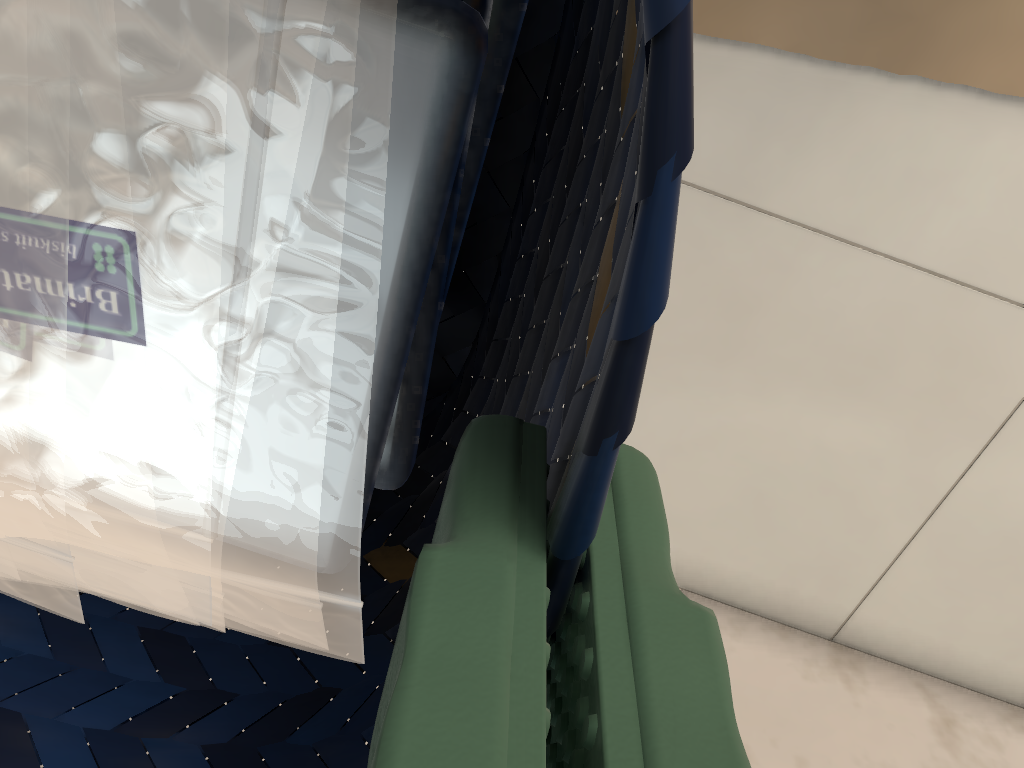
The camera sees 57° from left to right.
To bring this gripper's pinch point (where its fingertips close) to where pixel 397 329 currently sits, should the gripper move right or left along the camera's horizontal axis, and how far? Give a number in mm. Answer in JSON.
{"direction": "left", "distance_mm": 22}

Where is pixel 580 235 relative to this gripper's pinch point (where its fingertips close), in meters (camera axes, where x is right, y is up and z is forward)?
(0.006, 0.032, 0.008)

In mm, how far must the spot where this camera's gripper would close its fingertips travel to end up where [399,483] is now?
59

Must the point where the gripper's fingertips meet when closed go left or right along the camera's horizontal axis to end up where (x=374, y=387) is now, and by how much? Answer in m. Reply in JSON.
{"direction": "left", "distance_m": 0.027}

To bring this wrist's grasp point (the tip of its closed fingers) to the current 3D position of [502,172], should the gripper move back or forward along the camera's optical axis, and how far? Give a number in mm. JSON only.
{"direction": "forward", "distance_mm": 65}

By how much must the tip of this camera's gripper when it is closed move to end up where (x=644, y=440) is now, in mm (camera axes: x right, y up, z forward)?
(98, -36, 586)

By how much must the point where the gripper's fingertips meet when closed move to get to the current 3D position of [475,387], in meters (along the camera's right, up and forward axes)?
(-0.014, 0.007, 0.083)

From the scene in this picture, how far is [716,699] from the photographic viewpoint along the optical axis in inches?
3.32

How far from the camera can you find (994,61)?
0.538m

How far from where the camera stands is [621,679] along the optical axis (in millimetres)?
84

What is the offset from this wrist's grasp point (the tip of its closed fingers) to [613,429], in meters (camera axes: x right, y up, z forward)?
(0.005, 0.004, -0.058)

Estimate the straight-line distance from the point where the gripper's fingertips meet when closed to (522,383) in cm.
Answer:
3.9

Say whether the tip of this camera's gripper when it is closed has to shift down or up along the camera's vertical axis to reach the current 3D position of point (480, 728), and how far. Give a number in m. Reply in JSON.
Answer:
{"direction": "down", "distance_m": 0.019}

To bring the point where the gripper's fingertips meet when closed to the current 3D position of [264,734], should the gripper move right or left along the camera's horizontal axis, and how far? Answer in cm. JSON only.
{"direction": "left", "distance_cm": 5.8}

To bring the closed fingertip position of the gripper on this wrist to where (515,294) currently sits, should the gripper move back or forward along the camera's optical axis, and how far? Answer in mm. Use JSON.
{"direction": "forward", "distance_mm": 59}

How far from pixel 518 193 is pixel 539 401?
69 mm

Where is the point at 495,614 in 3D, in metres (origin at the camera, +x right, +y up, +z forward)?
(-0.002, -0.021, 0.086)

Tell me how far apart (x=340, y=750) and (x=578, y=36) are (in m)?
0.148

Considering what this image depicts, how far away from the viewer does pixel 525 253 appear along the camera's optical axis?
20.4cm

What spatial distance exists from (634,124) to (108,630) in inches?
6.85
